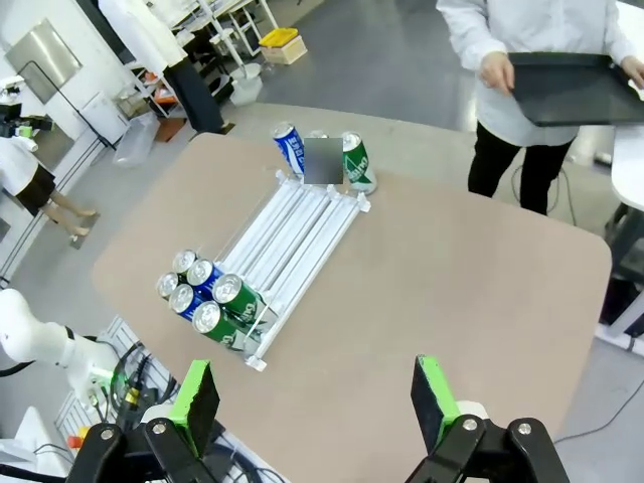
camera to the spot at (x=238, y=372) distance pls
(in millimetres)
about 625 mm
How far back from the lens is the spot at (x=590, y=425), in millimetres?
about 1017 mm
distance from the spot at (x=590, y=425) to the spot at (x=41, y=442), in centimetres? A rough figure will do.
about 192 cm
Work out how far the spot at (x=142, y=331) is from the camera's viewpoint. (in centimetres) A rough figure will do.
about 76 cm
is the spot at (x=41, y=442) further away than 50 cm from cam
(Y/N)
Y
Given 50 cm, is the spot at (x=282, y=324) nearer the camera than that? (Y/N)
N
